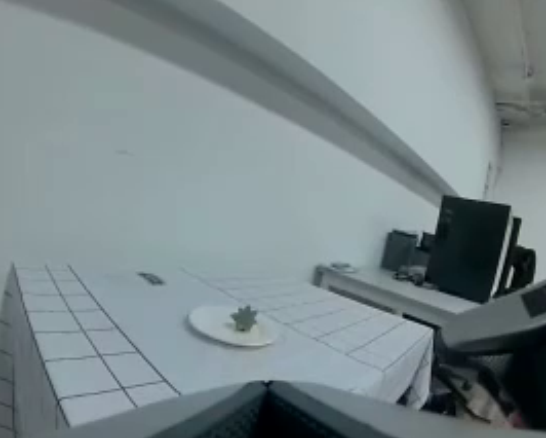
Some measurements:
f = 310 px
- The table at (99, 330) closer than 20 inches to the lens? Write 1 for yes and 0 for no.
- 1
- Tell me the distance from the viewpoint to the plate at (224, 330). I need it in inches. A rough figure will do.
- 19 inches
- Can you tell how far the spot at pixel (540, 120) is from the camera? I need it in inches. A rough figure will do.
- 133 inches
- For this image, determine the depth of the spot at pixel (169, 317). I need it in inches. A rough figure will do.
- 19 inches
- Is the spot at pixel (193, 430) more distant from the camera than 6 inches? Write 1 for yes and 0 for no.
- 0
- What is the depth value of the spot at pixel (466, 118)? I need it in inches. A rough figure will do.
- 92 inches
- Guess how far the spot at pixel (302, 107) is from the lens. I need it in inches. A rough figure will do.
- 45 inches
